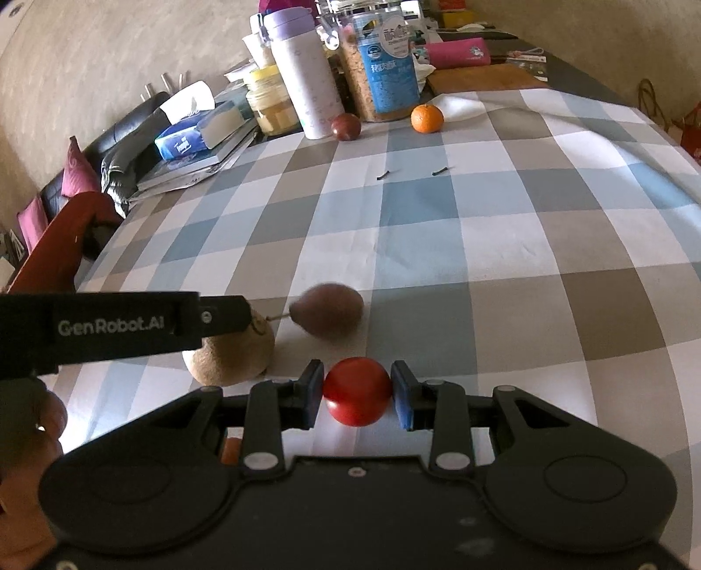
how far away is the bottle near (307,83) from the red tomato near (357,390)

389 mm

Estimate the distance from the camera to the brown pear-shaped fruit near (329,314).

197 mm

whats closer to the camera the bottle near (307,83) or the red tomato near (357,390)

the red tomato

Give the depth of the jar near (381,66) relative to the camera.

336 mm

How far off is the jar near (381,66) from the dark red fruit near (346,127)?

93 mm

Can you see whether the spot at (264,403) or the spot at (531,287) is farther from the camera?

the spot at (531,287)

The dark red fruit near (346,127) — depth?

370 mm

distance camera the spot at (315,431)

169 mm

